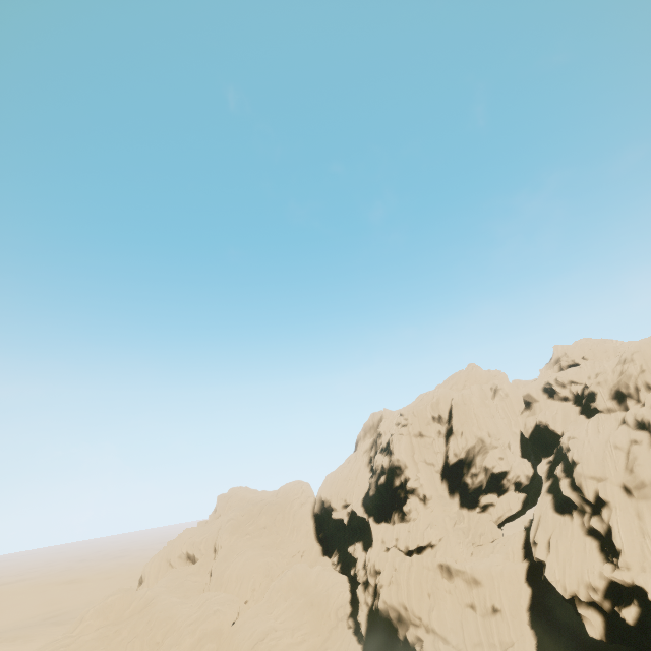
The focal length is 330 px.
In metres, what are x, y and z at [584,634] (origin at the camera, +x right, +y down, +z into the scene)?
(26.39, 31.48, 33.19)

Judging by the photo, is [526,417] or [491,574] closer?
[491,574]

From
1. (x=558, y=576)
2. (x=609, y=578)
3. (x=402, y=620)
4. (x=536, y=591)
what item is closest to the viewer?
(x=609, y=578)

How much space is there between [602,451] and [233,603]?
5777 cm

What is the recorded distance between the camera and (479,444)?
50.5m

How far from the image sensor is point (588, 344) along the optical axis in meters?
65.6

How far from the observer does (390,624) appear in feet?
139

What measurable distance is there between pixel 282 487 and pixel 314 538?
14.0m

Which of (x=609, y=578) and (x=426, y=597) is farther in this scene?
(x=426, y=597)

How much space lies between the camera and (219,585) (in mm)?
56812

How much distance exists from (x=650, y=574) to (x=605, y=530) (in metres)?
6.78

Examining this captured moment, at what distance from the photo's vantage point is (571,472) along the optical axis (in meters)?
42.4

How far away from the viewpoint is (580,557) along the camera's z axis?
3494 cm

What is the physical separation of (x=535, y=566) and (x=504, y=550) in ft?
12.1

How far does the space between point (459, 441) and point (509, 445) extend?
37.7ft

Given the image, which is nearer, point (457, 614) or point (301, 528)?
point (457, 614)

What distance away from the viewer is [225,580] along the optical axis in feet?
188

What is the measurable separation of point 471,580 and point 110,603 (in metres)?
53.4

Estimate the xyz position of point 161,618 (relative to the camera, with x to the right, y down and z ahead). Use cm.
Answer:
(-2434, 4347, 4822)

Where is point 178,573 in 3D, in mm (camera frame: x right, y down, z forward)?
(-28434, 47915, 62969)

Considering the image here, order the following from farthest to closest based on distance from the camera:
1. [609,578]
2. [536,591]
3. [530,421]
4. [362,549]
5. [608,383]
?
[530,421] → [362,549] → [608,383] → [536,591] → [609,578]

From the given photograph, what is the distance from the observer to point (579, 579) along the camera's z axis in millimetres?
33312

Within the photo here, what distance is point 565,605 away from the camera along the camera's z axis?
35.7 m
